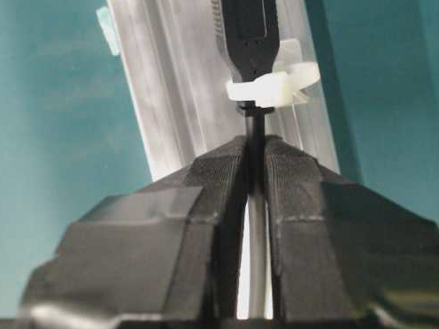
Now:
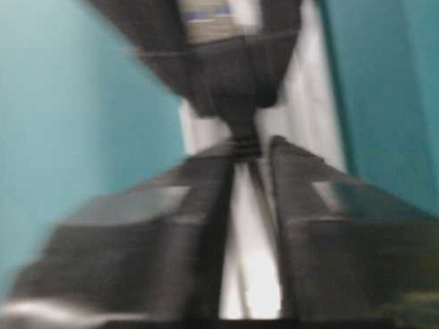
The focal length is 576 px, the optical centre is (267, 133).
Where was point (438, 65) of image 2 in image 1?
out of view
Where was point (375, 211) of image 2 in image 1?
on the gripper
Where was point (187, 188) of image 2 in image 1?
on the gripper
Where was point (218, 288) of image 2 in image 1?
on the gripper
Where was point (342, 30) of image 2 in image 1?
out of view
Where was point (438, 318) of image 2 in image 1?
on the gripper
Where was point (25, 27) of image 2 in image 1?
out of view
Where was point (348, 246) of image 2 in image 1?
on the gripper
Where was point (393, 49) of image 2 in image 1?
out of view
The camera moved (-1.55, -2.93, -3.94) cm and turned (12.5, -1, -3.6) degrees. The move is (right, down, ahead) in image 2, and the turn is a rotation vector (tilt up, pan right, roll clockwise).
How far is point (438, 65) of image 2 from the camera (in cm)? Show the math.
Same point in image 1: out of view, so can't triangulate
Estimated depth ~ 25.2 cm
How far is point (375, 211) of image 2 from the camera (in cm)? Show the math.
Same point in image 1: it moves with the camera, so can't triangulate
Estimated depth ~ 9.5 cm
